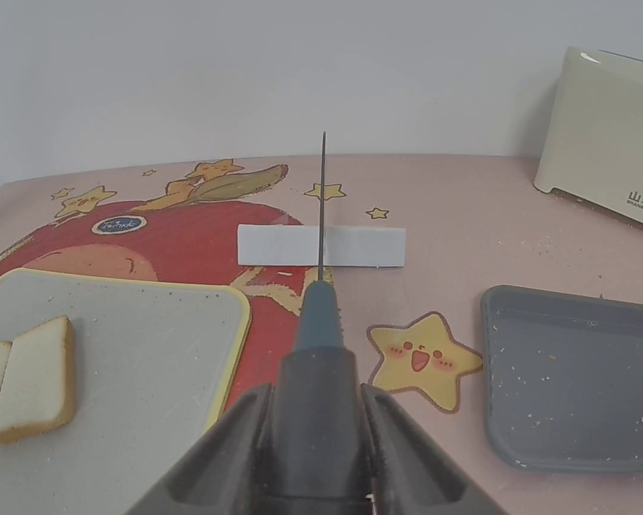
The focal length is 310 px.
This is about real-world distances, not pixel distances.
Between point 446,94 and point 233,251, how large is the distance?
0.297 meters

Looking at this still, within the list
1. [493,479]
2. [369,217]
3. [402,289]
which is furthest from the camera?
[369,217]

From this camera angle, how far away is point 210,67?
1.025ft

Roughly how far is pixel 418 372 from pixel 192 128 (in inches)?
14.72

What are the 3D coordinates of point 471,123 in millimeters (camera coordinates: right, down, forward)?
(185, -162, 339)

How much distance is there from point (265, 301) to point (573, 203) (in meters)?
0.311

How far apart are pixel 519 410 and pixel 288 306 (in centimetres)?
13.2

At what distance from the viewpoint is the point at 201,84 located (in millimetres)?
324

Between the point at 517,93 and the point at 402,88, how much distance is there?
0.477ft

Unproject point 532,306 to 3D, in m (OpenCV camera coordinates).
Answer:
(0.121, 0.030, 0.159)

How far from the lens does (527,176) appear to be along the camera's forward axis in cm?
31.0

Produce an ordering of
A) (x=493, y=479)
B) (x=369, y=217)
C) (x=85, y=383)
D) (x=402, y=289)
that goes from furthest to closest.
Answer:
(x=369, y=217), (x=402, y=289), (x=85, y=383), (x=493, y=479)

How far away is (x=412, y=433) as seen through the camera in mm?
70

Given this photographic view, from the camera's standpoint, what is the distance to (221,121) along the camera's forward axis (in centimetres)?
35.5

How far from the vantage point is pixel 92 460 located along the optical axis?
0.105 meters

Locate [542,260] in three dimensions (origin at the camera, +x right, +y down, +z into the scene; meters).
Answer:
(0.162, 0.005, 0.201)

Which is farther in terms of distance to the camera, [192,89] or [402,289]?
[192,89]

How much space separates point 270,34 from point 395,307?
312 mm

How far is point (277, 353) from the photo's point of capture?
15.8cm

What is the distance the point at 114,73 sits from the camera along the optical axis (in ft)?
1.020

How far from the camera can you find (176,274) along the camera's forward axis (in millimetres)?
210

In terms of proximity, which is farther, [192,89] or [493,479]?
[192,89]

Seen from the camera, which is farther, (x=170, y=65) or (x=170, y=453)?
(x=170, y=65)
